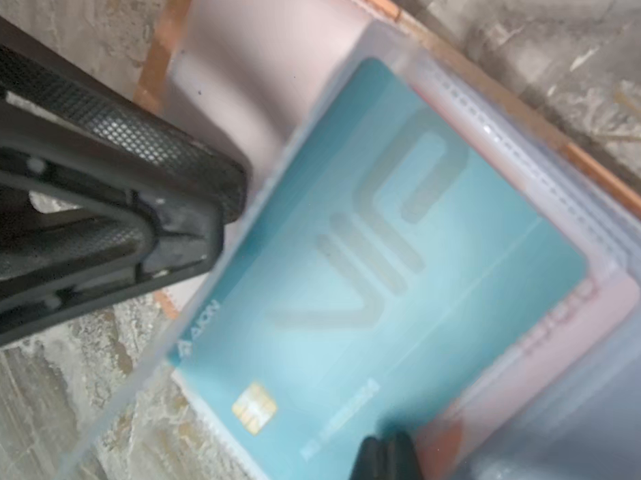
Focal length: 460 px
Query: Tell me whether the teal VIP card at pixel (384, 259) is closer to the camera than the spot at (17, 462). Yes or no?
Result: yes
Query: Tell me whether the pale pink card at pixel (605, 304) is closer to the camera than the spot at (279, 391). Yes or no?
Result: yes
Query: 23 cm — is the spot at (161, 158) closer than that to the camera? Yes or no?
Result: yes
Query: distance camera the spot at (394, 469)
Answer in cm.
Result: It's roughly 8.2 cm from the lens.
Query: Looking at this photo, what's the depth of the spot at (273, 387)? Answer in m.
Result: Approximately 0.109 m.
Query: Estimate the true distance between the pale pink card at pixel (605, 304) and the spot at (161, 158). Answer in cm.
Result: About 10.3 cm, straight-line.
